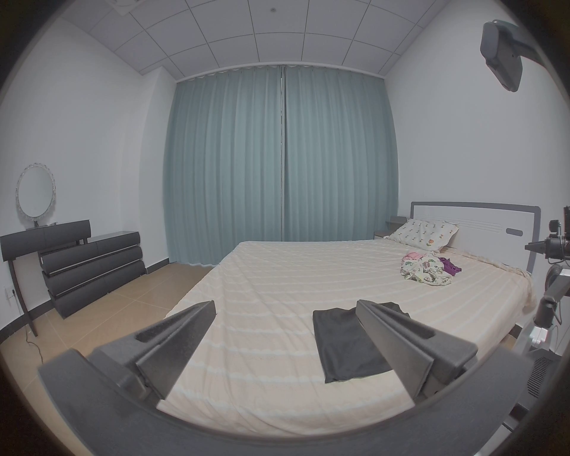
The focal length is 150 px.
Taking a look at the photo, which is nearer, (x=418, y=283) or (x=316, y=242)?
(x=418, y=283)

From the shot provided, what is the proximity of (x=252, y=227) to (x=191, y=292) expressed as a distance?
138.4 cm

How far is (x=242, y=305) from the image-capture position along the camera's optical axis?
51.7cm

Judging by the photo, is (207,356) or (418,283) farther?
(418,283)

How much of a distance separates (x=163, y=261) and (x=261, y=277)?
74.67 inches

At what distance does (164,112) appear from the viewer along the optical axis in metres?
1.534

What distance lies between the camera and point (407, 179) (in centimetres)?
163.9

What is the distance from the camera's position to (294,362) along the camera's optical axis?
29.3 cm

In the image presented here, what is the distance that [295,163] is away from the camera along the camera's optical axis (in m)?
1.797

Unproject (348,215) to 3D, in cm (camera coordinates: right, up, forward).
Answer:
(81.9, 16.6, 188.5)

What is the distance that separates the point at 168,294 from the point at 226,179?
144.0 cm

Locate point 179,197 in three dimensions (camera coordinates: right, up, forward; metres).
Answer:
(-1.423, 0.410, 1.829)

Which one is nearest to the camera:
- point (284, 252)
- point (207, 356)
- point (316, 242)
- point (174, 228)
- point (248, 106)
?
point (207, 356)

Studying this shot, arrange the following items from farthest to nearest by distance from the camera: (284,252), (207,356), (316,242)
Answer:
1. (316,242)
2. (284,252)
3. (207,356)

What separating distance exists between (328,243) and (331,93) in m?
2.049

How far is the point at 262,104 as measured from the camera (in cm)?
167.8

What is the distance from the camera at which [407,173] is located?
5.285 feet

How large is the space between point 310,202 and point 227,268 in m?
1.320

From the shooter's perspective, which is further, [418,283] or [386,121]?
[386,121]

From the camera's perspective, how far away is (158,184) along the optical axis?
1.698 meters

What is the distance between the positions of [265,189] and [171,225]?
1.416 meters

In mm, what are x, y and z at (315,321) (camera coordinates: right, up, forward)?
(94, -285, 420)

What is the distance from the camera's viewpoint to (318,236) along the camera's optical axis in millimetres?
1916
